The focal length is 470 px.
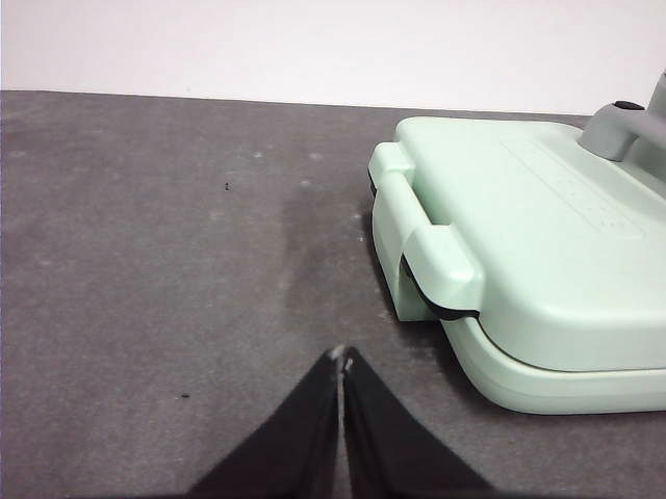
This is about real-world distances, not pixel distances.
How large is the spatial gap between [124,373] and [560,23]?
70.6 cm

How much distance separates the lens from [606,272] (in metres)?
0.217

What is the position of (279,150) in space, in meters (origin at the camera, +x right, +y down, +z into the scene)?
(-0.068, -0.112, 0.527)

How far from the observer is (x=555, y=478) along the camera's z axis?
0.225m

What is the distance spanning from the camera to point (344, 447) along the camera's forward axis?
0.750ft

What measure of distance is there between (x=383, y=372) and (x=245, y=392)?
0.255 feet

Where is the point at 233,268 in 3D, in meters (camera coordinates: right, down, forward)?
(-0.076, 0.013, 0.337)

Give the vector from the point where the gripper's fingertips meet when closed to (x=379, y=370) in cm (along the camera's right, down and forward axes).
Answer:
(2.1, 4.0, 14.8)

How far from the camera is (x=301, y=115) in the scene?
633 millimetres

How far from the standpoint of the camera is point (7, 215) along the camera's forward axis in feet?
1.201

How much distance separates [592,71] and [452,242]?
2.059ft

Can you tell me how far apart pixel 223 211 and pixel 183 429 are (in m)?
0.213

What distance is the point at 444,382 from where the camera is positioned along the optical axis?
26.8 centimetres

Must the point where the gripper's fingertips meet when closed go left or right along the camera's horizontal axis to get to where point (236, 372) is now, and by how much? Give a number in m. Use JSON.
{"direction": "left", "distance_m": 0.058}

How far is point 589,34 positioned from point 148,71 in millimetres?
617

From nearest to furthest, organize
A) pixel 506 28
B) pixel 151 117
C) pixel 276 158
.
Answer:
pixel 276 158 → pixel 151 117 → pixel 506 28

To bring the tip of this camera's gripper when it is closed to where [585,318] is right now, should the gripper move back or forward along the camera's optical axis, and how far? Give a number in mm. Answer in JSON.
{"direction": "forward", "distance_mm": 72}

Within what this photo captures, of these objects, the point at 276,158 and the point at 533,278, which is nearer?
the point at 533,278

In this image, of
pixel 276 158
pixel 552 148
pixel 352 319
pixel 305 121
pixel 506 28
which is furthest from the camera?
pixel 506 28

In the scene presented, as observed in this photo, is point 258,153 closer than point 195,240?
No

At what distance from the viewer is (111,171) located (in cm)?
44.6

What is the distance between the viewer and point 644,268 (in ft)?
0.727

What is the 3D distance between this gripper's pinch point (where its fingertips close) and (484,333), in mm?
121

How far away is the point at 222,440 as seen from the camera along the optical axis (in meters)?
0.225

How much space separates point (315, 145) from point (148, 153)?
181 millimetres

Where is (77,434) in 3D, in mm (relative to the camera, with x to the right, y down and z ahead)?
(-122, 86, 220)

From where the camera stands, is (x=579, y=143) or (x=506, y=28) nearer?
(x=579, y=143)
